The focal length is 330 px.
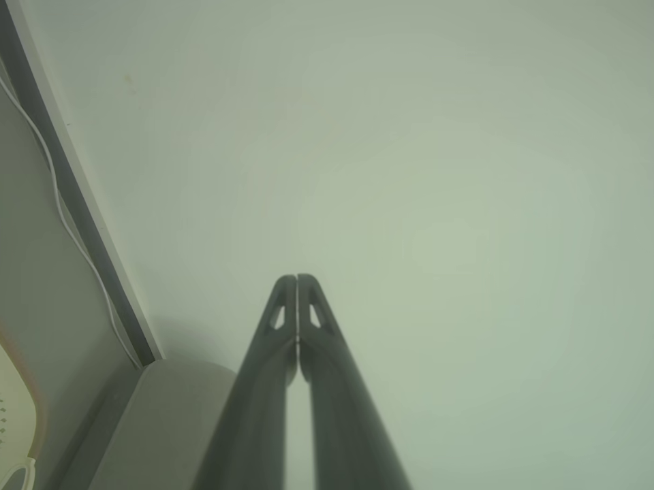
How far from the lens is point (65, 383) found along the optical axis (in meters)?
0.607

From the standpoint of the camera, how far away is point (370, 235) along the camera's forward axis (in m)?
0.722

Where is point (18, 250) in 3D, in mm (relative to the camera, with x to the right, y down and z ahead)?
(-552, 9, 535)

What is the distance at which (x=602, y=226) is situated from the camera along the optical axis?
0.729 meters

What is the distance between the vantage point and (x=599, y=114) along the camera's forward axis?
623mm

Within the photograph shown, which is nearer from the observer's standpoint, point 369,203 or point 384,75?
point 384,75

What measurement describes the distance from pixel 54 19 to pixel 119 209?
1.136 feet

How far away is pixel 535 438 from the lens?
41.05 inches

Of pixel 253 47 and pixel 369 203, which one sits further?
pixel 369 203

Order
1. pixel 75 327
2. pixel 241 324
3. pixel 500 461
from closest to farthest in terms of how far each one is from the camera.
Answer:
pixel 75 327, pixel 241 324, pixel 500 461

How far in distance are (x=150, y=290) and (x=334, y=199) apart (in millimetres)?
502

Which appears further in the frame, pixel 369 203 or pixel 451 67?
pixel 369 203

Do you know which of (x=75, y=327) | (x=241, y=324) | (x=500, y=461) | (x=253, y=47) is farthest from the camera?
(x=500, y=461)

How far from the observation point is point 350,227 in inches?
28.07

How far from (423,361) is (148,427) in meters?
0.684

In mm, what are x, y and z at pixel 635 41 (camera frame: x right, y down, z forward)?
(522, -346, 568)

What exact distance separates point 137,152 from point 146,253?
0.233m

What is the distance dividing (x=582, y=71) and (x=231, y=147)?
2.079ft

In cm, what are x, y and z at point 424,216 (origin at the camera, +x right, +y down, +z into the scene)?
(20.4, -5.9, 70.4)

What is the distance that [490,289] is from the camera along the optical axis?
794 mm

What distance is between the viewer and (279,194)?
2.205ft

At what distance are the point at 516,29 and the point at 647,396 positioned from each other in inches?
43.68

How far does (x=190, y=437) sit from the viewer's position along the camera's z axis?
587 mm
